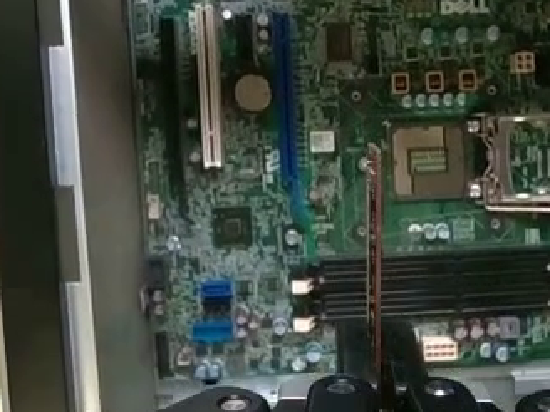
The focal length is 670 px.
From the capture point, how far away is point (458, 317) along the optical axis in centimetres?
37.0

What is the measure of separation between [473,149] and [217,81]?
14.5 cm

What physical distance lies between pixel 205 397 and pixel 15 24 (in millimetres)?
149

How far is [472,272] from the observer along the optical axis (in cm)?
36.6

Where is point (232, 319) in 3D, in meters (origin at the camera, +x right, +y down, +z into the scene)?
(-0.024, 0.063, 0.382)

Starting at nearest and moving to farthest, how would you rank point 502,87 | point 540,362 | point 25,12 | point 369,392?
point 369,392 → point 25,12 → point 502,87 → point 540,362

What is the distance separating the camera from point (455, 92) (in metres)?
0.357

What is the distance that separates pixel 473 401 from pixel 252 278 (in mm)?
275

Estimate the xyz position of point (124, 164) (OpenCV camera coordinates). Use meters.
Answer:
(-0.078, -0.022, 0.352)

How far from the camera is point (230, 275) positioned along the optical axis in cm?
38.0

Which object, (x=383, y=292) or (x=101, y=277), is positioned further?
(x=383, y=292)

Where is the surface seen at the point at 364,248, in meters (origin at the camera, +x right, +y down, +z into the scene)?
(0.051, 0.024, 0.372)

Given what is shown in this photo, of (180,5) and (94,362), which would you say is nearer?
(94,362)

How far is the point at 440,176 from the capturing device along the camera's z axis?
362mm

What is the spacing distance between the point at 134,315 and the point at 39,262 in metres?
0.142

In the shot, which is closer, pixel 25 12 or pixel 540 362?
pixel 25 12

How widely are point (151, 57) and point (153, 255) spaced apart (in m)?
0.109

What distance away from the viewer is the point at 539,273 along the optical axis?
1.192ft

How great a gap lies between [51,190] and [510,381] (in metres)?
0.290

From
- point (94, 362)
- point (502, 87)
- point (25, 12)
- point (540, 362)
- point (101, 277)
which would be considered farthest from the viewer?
point (540, 362)

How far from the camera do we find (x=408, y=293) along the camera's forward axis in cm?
36.9

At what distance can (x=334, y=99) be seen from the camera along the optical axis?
1.188 ft

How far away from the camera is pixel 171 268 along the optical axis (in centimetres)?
38.0
